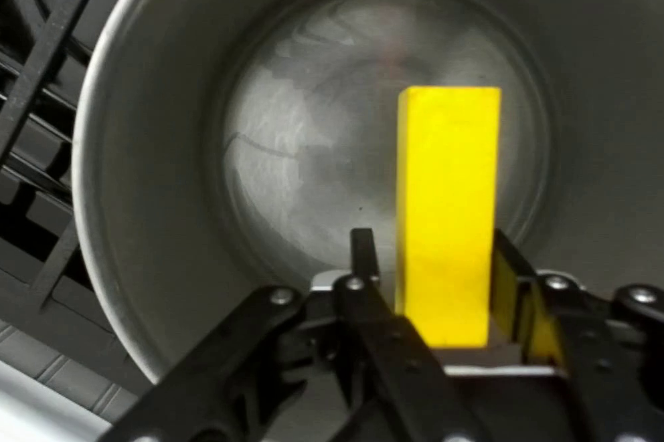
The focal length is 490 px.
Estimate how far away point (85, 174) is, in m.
0.138
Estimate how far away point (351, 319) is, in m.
0.106
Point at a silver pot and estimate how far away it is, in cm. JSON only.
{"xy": [260, 56], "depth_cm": 21.7}
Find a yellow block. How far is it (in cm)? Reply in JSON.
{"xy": [447, 115], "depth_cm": 14.8}
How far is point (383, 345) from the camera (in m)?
0.094
